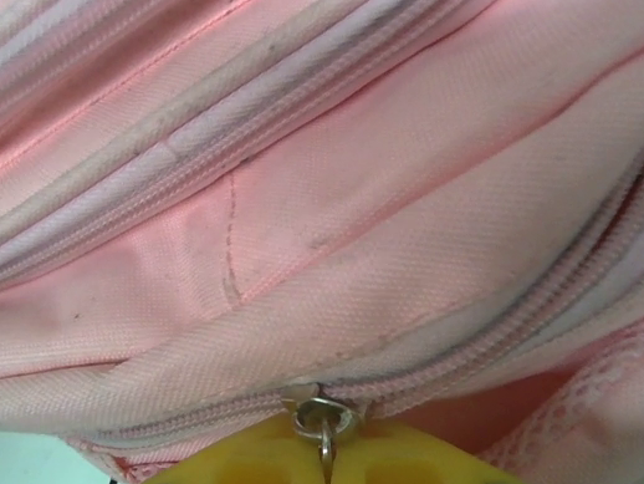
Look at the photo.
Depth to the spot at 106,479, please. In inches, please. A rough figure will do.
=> Roughly 7 inches.
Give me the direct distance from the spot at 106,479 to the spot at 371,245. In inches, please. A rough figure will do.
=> Roughly 6 inches.
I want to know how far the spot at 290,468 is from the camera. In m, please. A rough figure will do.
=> Roughly 0.07 metres.
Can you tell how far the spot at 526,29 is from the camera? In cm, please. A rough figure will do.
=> Roughly 10 centimetres.
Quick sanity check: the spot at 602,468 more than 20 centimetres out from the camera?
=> No.
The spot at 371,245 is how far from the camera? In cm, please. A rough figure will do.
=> Roughly 9 centimetres.
